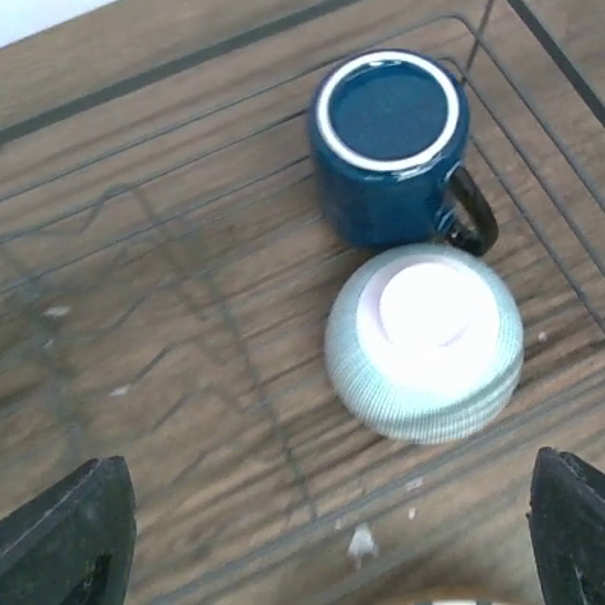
Prompt: Does the bowl at column 424, row 335 fall inside the right half of the frame?
Response: Yes.

Prompt: Is the bowl at column 424, row 335's pixel x-coordinate less than half the image width?
Response: No.

